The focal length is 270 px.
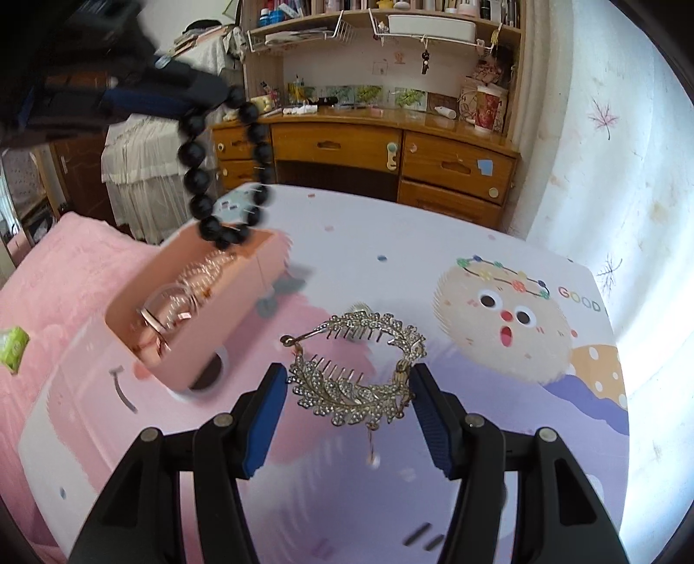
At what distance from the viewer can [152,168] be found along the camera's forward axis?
1.032 meters

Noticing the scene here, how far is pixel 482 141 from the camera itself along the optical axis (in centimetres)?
58.2

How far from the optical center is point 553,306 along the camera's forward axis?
0.252 m

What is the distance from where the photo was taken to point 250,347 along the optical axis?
221 mm

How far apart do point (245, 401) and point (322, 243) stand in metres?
0.258

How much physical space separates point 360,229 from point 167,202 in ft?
4.697

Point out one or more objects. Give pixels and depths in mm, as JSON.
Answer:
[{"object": "pink box", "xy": [191, 304], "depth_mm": 222}, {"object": "rhinestone hair comb", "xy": [360, 369], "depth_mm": 208}, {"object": "tabletop", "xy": [477, 243], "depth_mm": 331}]

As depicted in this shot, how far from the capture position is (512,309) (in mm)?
249

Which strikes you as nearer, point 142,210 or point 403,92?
point 403,92

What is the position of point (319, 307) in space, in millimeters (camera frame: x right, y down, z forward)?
(-28, 8, 253)

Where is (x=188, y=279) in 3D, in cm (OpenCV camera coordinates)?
(-19.3, -2.4, 27.9)

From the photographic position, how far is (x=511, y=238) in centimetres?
34.5

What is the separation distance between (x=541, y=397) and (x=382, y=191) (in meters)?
0.816

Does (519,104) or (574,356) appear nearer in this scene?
(574,356)

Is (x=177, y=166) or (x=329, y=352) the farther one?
(x=177, y=166)

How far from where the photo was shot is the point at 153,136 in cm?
90.7

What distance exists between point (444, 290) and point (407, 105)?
1.176 metres

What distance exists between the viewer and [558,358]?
0.204 metres
